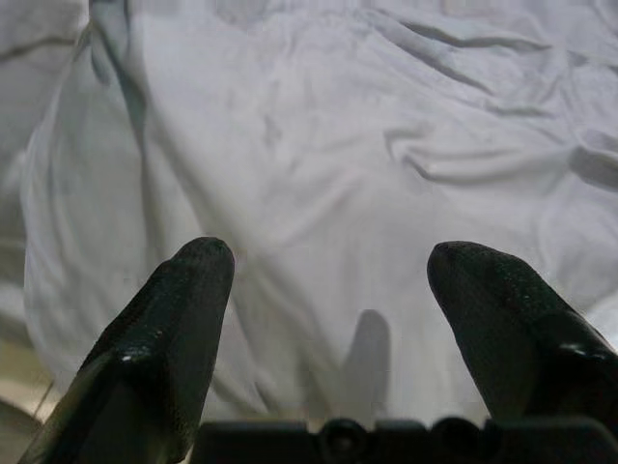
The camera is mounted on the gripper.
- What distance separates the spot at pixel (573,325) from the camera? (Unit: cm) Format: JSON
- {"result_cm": 6.2}
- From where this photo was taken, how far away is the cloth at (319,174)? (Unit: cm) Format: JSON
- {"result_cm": 14.9}
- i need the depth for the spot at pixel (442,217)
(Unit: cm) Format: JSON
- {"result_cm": 15.4}
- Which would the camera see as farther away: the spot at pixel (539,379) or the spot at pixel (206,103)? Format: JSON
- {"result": "spot at pixel (206,103)"}
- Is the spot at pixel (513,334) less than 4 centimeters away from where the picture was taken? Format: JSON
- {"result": false}
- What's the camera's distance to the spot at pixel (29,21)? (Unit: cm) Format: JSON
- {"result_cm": 21.1}
